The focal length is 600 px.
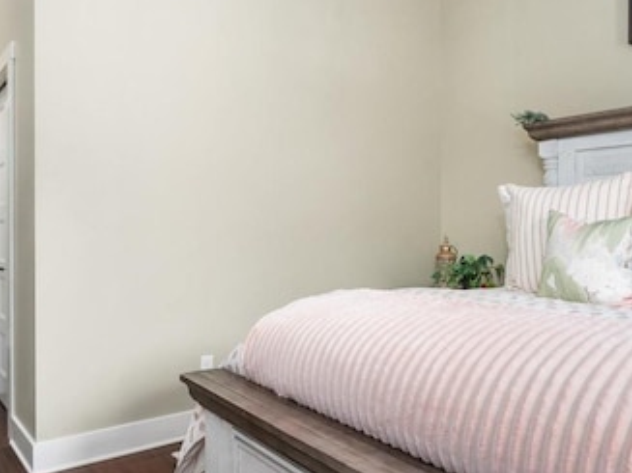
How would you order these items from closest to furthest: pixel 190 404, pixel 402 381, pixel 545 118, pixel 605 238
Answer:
pixel 402 381 < pixel 605 238 < pixel 190 404 < pixel 545 118

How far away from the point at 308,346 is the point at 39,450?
5.16 ft

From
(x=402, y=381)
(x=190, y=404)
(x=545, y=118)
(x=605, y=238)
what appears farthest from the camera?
(x=545, y=118)

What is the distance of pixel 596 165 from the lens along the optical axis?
344 cm

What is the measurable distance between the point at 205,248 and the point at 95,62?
3.59 ft

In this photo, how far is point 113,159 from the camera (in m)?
2.85

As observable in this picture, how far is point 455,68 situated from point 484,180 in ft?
2.79

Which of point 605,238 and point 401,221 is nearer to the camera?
point 605,238

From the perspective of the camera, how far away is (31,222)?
2671mm

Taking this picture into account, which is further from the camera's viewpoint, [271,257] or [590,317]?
[271,257]

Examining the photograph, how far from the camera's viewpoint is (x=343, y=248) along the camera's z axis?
382 cm

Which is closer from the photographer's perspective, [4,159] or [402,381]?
[402,381]

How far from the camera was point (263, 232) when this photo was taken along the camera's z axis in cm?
343

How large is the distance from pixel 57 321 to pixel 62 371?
236 millimetres

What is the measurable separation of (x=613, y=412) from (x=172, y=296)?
2.32 metres

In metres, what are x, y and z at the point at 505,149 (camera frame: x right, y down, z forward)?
(1.23, -0.57, 4.05)

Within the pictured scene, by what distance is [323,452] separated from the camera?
1517 mm

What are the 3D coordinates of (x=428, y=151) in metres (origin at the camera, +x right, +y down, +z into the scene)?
(0.78, -0.61, 4.34)

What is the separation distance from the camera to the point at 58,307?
2692mm

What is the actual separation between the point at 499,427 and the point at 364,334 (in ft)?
1.69

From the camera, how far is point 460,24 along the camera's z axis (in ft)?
14.1

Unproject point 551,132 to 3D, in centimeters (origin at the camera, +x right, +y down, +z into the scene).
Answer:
(136, -61, 361)

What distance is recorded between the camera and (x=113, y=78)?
9.34ft
